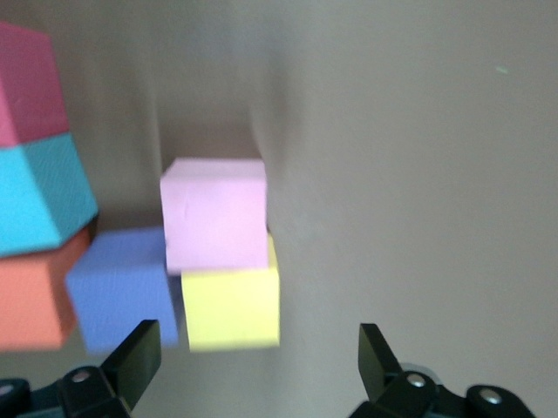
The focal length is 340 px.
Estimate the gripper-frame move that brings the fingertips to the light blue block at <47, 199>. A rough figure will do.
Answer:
left: 123mm, up: 67mm, forward: 33mm
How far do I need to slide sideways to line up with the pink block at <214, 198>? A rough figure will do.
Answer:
left: 29mm
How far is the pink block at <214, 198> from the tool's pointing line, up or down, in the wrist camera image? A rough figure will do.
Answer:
up: 68mm
